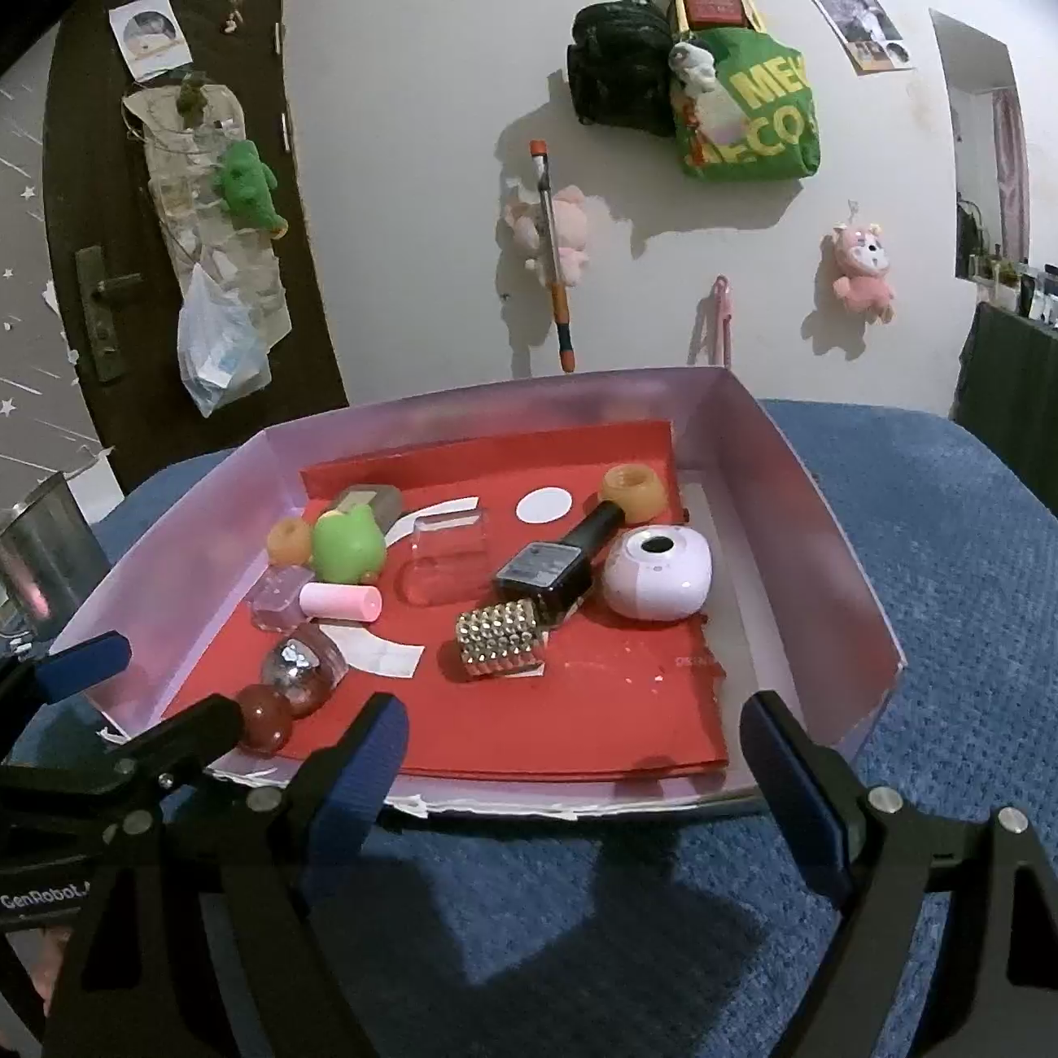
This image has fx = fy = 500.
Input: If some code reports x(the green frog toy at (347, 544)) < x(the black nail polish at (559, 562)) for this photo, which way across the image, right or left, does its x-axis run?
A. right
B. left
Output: A.
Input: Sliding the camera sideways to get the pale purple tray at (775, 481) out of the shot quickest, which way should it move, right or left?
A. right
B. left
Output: B.
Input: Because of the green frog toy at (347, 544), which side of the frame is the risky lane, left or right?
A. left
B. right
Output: A.
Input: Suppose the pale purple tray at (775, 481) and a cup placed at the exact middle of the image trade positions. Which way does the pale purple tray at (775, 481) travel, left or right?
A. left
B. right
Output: A.
